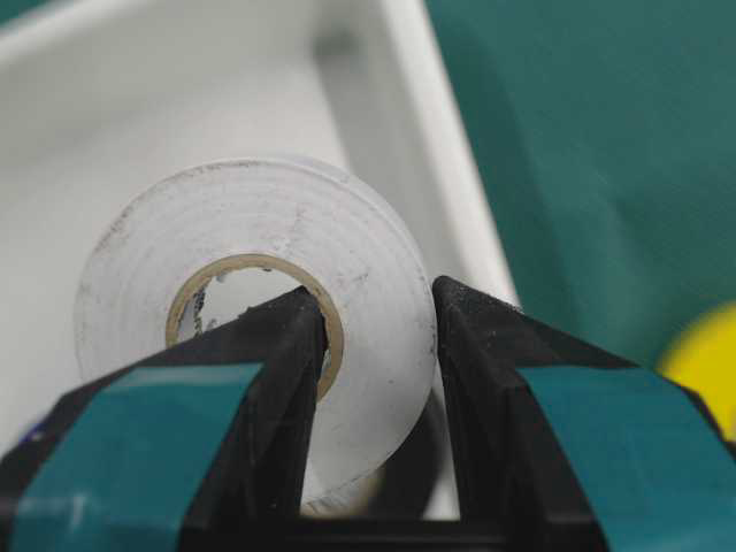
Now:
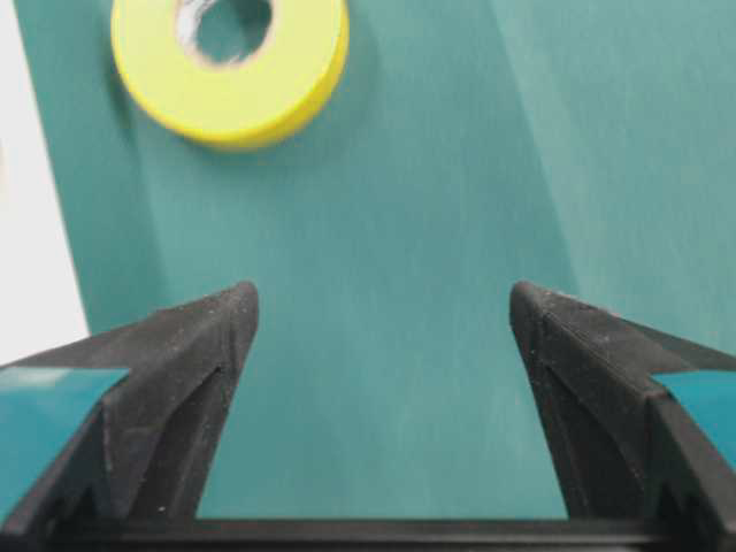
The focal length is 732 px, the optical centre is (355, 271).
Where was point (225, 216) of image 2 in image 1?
out of view
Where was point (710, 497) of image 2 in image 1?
on the gripper
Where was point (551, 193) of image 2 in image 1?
out of view
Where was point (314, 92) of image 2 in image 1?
out of view
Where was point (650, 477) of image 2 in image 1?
on the gripper
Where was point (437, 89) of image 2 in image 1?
out of view
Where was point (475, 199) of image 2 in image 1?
out of view
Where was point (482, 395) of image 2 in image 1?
out of view
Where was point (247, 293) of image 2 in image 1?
moved
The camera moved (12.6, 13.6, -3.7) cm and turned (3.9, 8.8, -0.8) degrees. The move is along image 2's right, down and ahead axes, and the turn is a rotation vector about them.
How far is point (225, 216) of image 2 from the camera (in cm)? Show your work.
Same point in image 1: out of view, so can't triangulate
Depth by eye ≈ 24.6 cm
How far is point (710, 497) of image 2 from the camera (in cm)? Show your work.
Same point in image 1: it moves with the camera, so can't triangulate
Depth by eye ≈ 8.1 cm
